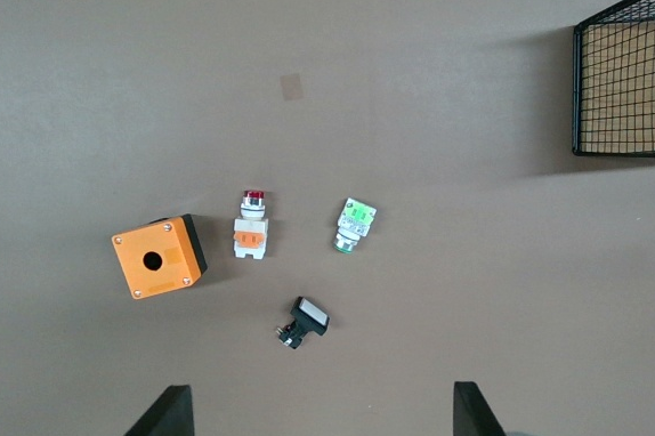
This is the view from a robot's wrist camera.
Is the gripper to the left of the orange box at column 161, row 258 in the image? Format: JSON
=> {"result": false}
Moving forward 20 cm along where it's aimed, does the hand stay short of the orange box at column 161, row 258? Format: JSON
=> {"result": true}
